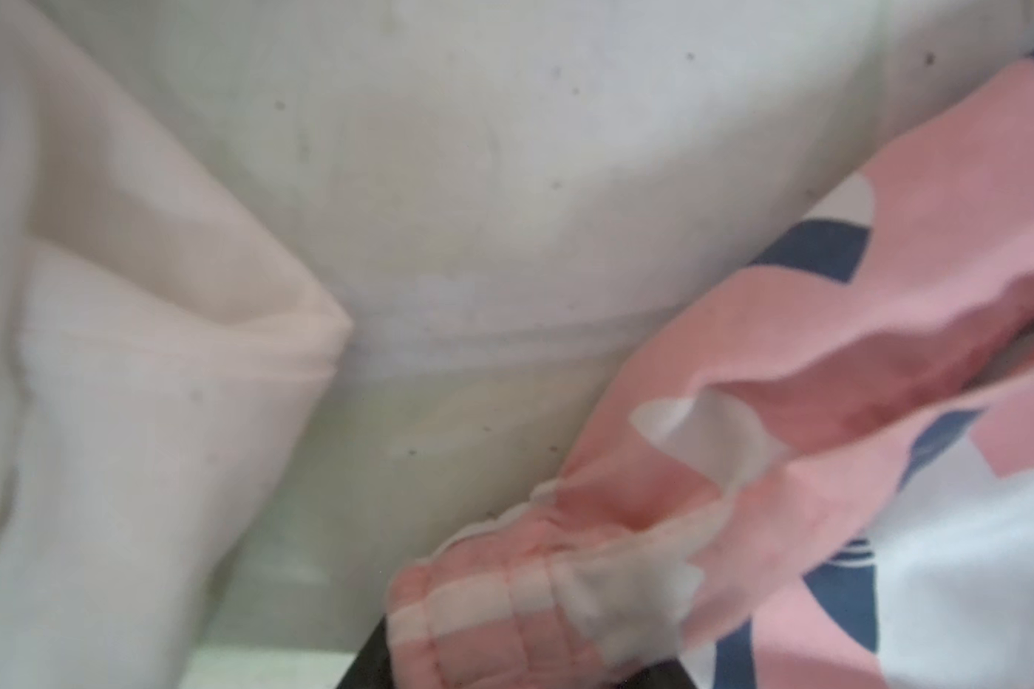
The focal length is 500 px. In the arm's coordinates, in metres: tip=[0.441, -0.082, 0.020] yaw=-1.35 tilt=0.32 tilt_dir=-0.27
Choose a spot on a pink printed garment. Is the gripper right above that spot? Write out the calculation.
Pink printed garment: pixel (1009, 639)
Going straight down, the gripper lands at: (512, 643)
Offset right in the picture ≈ 0.101 m
Offset up in the picture ≈ -0.005 m
Picture right, in the arm's axes = (cos(yaw), sin(yaw)) = (cos(-1.35), sin(-1.35)) = (0.219, -0.976)
Picture up, in the arm's axes = (-sin(yaw), cos(yaw)) = (0.976, 0.219)
Move = offset right * picture right + offset up * picture up = 0.101 * (0.219, -0.976) + (-0.005) * (0.976, 0.219) = (0.017, -0.100) m
Goal = tip + move = (0.441, -0.082) + (0.017, -0.100) = (0.458, -0.182) m
Length of the move = sqrt(0.017^2 + (-0.100)^2) = 0.101 m
Lined up (within 0.02 m)? 0.101 >= 0.02, so no
